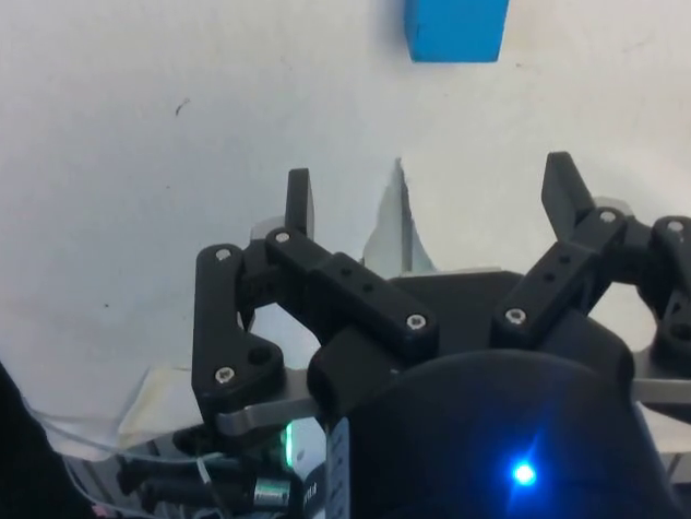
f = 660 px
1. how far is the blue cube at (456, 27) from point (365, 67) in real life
They're about 8.5 cm apart.
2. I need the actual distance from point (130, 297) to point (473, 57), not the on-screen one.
I'd say 35.5 cm.
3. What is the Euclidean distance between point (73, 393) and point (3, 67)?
About 34.9 cm apart.
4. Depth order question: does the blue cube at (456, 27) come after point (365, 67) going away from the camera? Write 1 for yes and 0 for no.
0
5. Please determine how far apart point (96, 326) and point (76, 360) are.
Roughly 5.5 cm.
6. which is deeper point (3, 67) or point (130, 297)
I'd go with point (130, 297).
